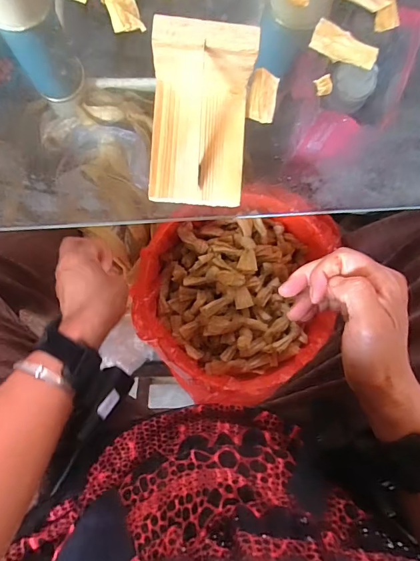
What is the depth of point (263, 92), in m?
0.34
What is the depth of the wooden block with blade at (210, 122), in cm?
30.5
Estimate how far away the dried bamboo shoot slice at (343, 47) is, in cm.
34.5
